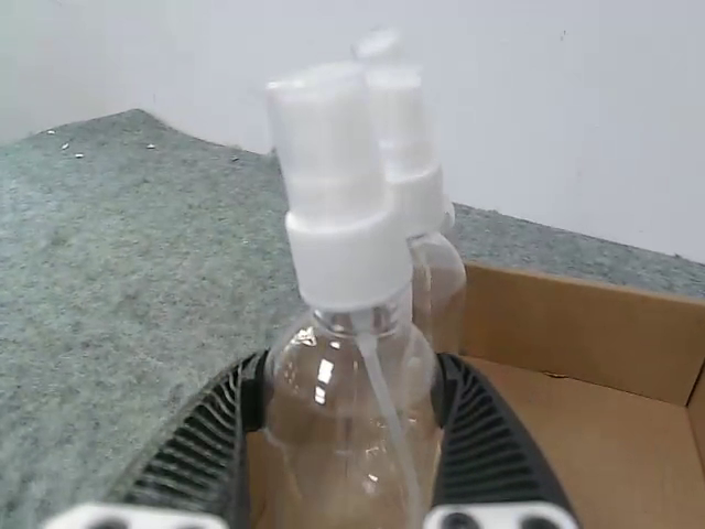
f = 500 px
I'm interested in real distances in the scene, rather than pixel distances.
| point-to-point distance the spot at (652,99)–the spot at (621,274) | 4.2 in |
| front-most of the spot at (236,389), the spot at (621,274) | the spot at (236,389) |
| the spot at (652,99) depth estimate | 11.8 in |
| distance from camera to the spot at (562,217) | 14.4 in |
